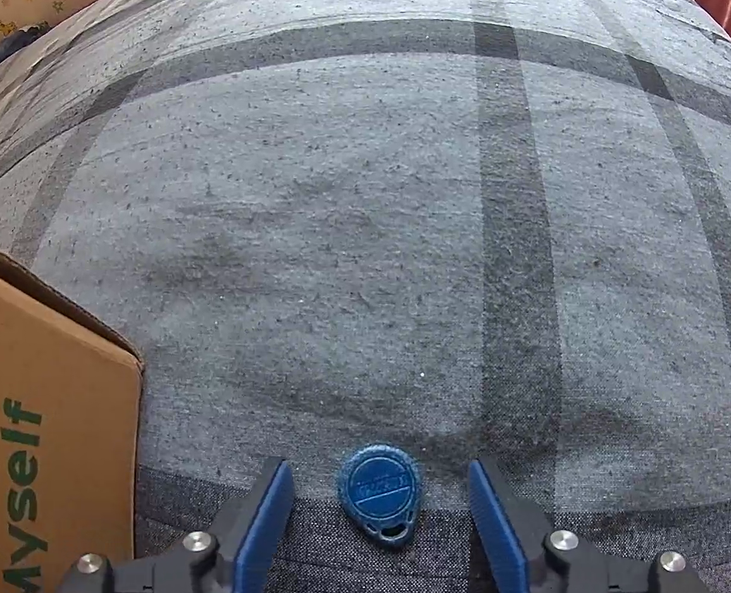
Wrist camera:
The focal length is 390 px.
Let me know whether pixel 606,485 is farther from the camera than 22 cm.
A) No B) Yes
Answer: A
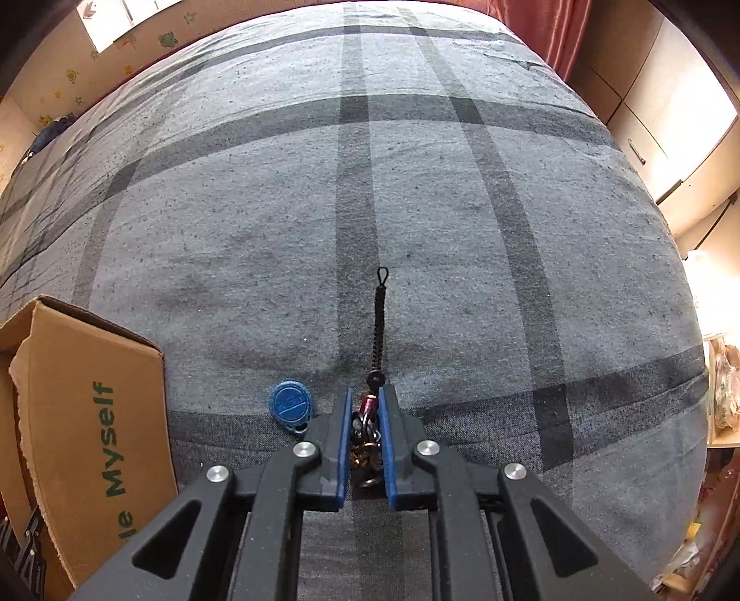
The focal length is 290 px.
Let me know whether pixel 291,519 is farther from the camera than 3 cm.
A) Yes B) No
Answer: A
